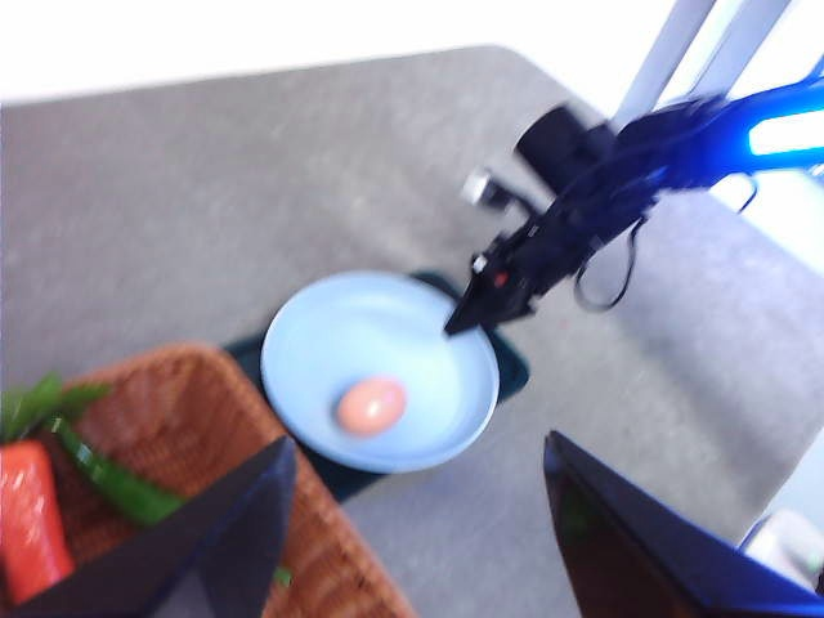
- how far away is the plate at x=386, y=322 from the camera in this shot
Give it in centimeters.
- I'd estimate 57.6cm.
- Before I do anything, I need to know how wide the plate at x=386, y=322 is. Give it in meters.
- roughly 0.207m
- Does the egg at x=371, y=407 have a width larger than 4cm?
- yes
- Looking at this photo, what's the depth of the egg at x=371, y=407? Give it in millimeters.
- Depth: 468mm.
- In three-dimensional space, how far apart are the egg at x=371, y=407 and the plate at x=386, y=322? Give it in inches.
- Roughly 5.0in.
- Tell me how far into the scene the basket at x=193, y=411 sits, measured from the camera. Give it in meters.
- About 0.436m from the camera.
